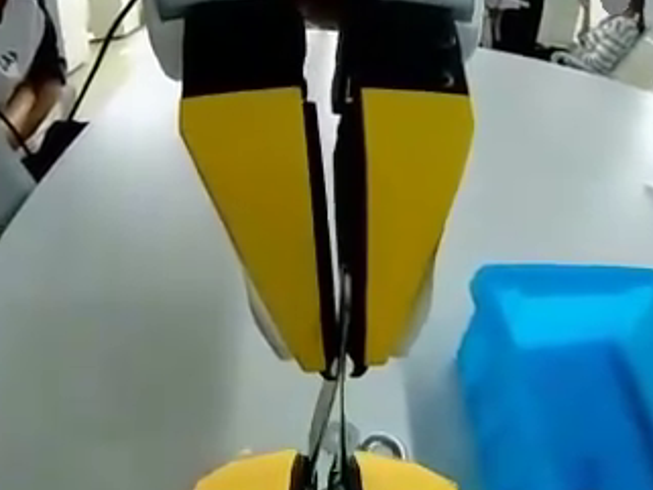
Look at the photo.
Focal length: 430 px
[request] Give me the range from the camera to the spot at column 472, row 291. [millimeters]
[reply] Around 164 mm
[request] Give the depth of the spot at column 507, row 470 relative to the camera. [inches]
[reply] Around 5.1 in
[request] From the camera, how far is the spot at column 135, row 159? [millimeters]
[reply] Around 320 mm
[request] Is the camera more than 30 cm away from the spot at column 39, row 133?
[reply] Yep
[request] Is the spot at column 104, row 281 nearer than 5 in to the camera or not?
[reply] Nope
